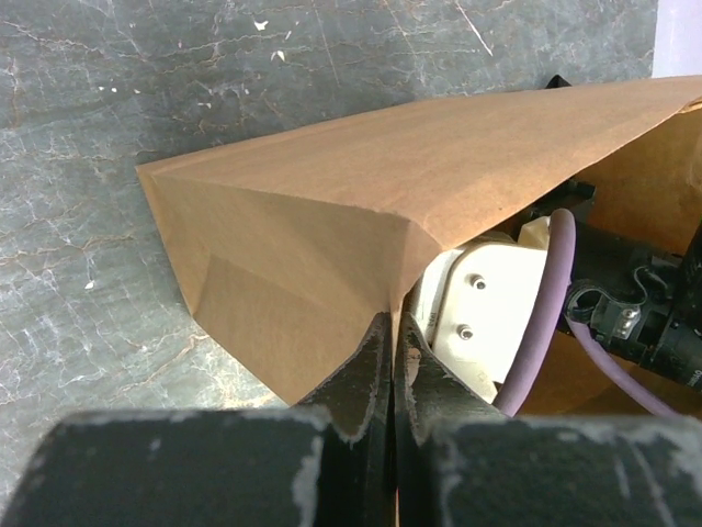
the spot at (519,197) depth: 11.6 cm
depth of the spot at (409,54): 44.3 cm
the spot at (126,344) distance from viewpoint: 35.8 cm
